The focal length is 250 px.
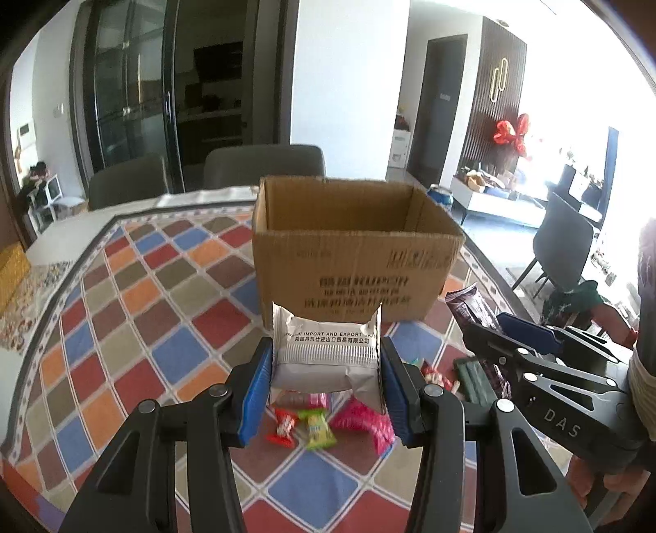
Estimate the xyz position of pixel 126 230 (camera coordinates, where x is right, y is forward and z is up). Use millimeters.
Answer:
(-500, 484, 122)

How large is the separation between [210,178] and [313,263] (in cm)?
59.5

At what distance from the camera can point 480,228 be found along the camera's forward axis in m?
2.186

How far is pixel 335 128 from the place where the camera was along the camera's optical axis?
1231 millimetres

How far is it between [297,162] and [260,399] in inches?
28.59

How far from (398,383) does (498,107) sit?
114.63 inches

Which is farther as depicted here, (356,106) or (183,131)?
(183,131)

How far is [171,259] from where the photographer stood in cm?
41.3

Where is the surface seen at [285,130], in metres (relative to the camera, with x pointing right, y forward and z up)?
(-0.214, 1.196, 0.812)

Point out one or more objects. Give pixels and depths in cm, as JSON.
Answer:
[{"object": "worktop", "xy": [135, 324], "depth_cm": 29.9}, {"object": "cardboard box", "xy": [353, 250], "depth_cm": 24.0}, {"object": "silver packet", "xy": [326, 352], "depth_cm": 10.5}]

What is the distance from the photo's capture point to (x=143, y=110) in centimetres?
195.1

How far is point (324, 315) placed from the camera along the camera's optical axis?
0.308m

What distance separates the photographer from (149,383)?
0.779 ft

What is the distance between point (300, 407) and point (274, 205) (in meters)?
0.267

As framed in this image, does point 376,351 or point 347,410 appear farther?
point 347,410

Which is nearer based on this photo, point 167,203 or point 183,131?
point 167,203

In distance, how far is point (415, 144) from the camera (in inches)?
119.59

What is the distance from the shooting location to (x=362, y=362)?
0.102 metres
